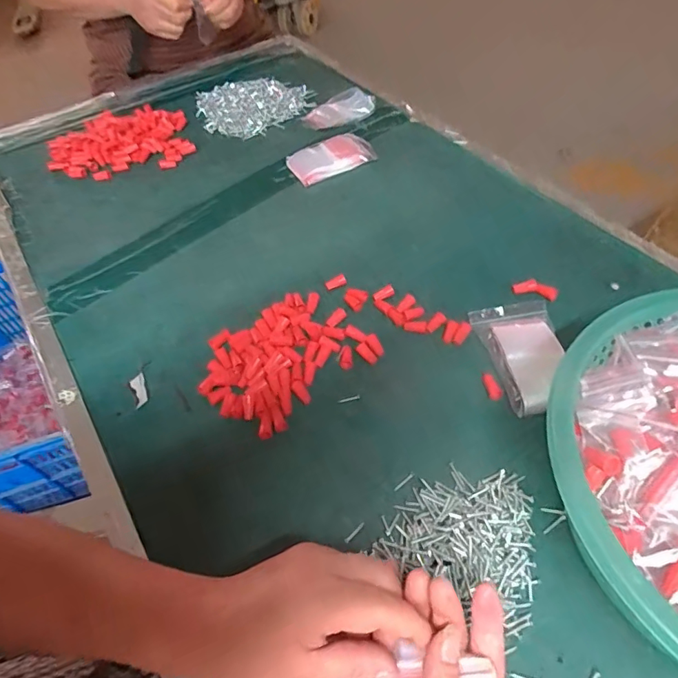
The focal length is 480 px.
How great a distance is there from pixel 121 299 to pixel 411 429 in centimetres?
35.2

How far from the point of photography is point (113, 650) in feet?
0.89

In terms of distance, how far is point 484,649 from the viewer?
258 millimetres

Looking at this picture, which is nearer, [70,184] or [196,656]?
[196,656]

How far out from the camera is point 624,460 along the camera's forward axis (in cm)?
29.9

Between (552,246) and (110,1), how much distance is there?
32.69 inches

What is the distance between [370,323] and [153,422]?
0.741ft

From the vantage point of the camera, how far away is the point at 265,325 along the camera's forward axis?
1.595 feet

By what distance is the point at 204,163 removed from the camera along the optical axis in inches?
27.99

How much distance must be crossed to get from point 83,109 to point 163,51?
0.22 metres

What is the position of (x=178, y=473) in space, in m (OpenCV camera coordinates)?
(-0.135, 0.113, 0.402)

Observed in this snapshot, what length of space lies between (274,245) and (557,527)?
1.356 feet

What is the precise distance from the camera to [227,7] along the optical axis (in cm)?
83.7

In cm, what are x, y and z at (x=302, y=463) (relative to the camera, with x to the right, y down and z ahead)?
(-3.0, 10.5, 40.3)

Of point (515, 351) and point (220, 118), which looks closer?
point (515, 351)

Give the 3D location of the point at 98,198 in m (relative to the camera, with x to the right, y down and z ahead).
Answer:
(-0.331, -0.193, 0.659)

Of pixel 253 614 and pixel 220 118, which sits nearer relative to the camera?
pixel 253 614

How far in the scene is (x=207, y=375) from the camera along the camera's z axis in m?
0.46

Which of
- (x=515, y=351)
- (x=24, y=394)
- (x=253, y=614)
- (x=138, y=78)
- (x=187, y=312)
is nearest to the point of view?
(x=253, y=614)

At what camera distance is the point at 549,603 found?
325mm

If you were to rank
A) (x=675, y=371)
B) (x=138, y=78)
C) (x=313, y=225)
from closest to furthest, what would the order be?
(x=675, y=371) < (x=313, y=225) < (x=138, y=78)

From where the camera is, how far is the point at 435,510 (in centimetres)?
36.3

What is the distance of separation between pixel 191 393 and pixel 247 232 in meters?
0.24
